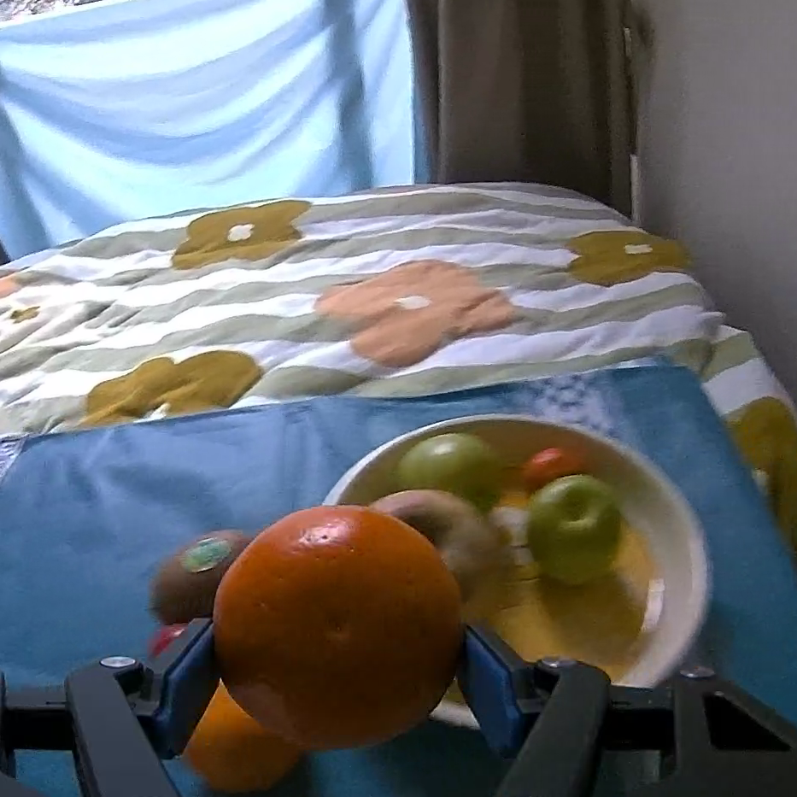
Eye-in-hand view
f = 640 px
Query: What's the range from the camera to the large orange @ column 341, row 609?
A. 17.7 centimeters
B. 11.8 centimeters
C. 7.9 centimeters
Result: B
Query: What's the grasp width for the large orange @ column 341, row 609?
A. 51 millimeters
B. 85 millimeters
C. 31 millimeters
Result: A
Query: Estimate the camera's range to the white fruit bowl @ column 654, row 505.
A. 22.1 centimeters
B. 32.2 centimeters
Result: B
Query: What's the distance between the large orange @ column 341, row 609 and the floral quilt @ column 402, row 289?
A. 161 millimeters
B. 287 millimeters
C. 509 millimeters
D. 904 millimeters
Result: D
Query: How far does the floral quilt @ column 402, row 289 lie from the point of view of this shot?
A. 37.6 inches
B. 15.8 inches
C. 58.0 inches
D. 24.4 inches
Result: A
